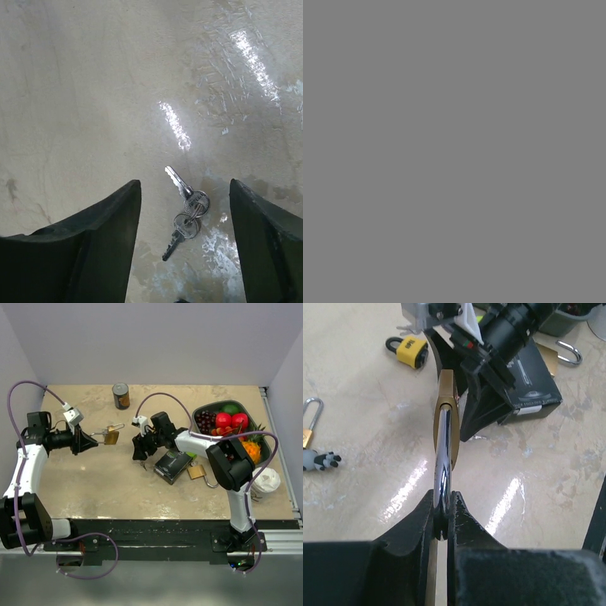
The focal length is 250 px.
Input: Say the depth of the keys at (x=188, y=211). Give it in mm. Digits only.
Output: 184
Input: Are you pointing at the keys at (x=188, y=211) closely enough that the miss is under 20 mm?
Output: no
